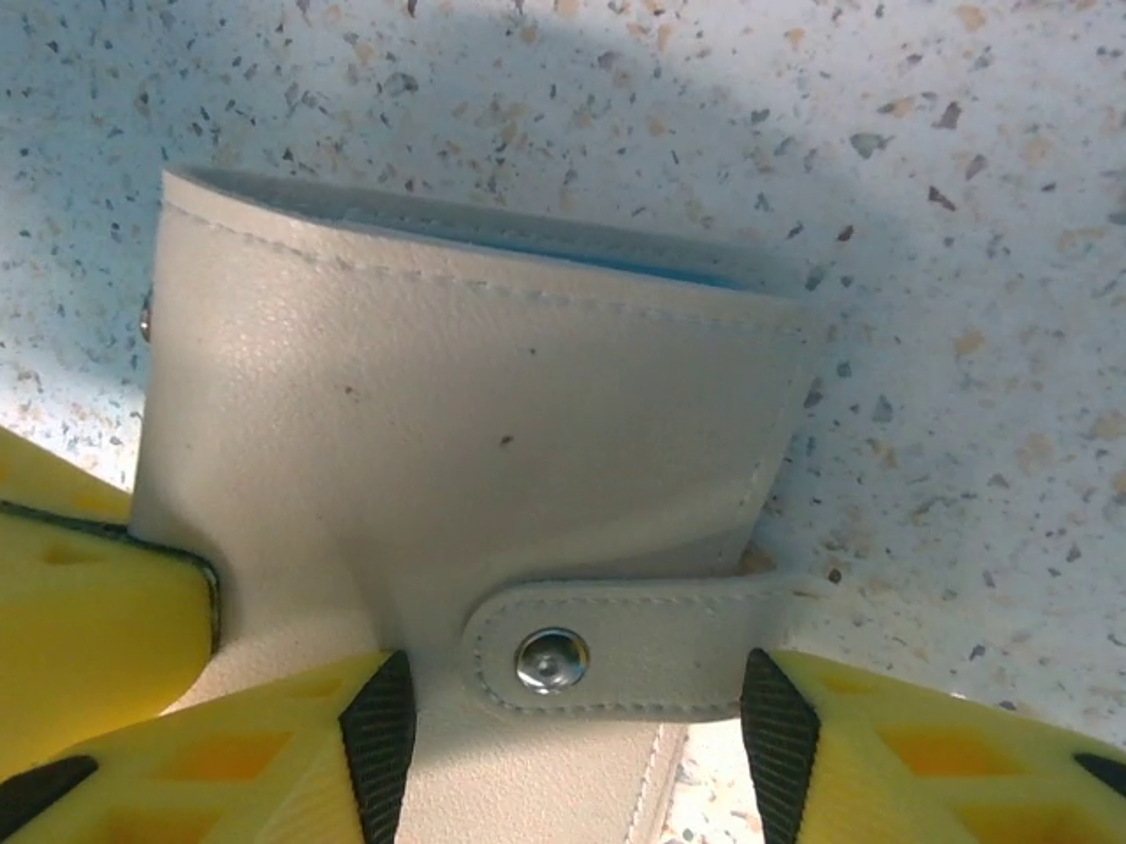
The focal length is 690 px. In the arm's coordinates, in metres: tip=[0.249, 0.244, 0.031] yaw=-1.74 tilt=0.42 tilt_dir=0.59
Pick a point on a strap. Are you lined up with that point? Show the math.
Strap: pixel (616, 647)
Going straight down, the gripper lands at: (575, 684)
Gap right in the picture ≈ 0.005 m
Gap up in the picture ≈ 0.006 m
Picture right, in the arm's axes = (cos(yaw), sin(yaw)) = (cos(-1.74), sin(-1.74)) = (-0.168, -0.986)
Picture up, in the arm's axes = (-sin(yaw), cos(yaw)) = (0.986, -0.168)
Move = gap right * picture right + gap up * picture up = 0.005 * (-0.168, -0.986) + 0.006 * (0.986, -0.168) = (0.005, -0.006) m
Goal = tip + move = (0.249, 0.244) + (0.005, -0.006) = (0.254, 0.238) m
Length of the move = sqrt(0.005^2 + (-0.006)^2) = 0.008 m
Lined up (within 0.02 m)? 0.008 < 0.02, so yes
